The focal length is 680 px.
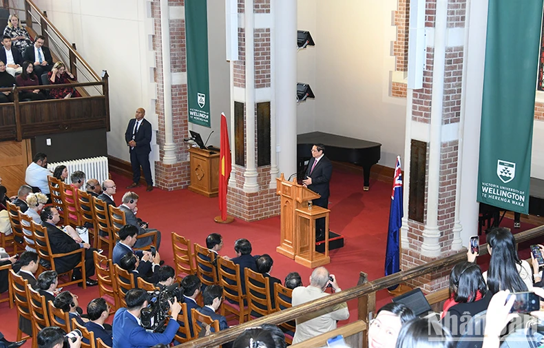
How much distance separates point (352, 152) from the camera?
1303cm

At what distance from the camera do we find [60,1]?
15.7 meters

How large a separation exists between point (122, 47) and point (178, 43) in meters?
1.59

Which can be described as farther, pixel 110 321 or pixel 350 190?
pixel 350 190

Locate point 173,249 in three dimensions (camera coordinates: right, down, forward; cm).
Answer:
(-126, 96, 867)

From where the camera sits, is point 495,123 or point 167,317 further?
point 495,123

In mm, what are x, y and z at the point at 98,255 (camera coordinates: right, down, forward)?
(-2058, 966, 8031)

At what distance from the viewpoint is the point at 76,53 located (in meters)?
14.1

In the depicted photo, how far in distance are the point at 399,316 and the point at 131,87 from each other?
11491mm

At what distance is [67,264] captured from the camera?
891cm

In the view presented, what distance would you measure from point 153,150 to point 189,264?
18.2ft

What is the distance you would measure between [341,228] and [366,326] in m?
6.20

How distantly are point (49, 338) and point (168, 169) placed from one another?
8272mm

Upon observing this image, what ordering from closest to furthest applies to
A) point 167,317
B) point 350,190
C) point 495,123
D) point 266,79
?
point 167,317, point 495,123, point 266,79, point 350,190

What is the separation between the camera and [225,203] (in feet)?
37.3

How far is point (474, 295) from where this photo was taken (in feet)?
14.9

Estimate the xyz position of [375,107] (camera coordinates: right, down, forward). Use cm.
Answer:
(218, -140, 1421)

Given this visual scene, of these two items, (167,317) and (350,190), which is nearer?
(167,317)

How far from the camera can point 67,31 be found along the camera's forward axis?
15.7 m

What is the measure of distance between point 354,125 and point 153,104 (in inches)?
172

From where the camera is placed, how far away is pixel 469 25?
26.8 ft

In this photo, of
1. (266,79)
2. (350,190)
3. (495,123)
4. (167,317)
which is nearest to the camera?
(167,317)

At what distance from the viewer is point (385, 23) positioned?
1354 centimetres
